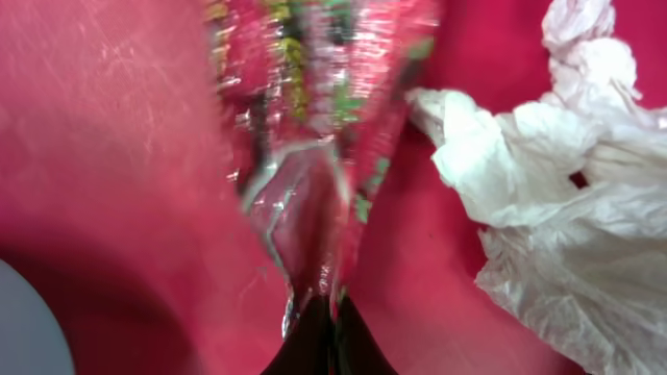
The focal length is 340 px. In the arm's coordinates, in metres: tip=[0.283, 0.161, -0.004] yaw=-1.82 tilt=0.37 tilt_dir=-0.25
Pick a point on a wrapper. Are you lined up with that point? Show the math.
Wrapper: pixel (312, 156)
Going straight down, the gripper lands at: (329, 305)
Offset right in the picture ≈ -0.005 m
Offset up in the picture ≈ 0.043 m
Picture right, in the arm's axes = (cos(yaw), sin(yaw)) = (cos(-1.82), sin(-1.82)) = (-0.247, -0.969)
Picture up, in the arm's axes = (-sin(yaw), cos(yaw)) = (0.969, -0.247)
Move = offset right * picture right + offset up * picture up = -0.005 * (-0.247, -0.969) + 0.043 * (0.969, -0.247) = (0.043, -0.006) m
New position = tip + move = (0.283, 0.161) + (0.043, -0.006) = (0.326, 0.155) m
Distance to move = sqrt(0.043^2 + (-0.006)^2) = 0.043 m
Lined up (within 0.02 m)? 0.043 >= 0.02, so no
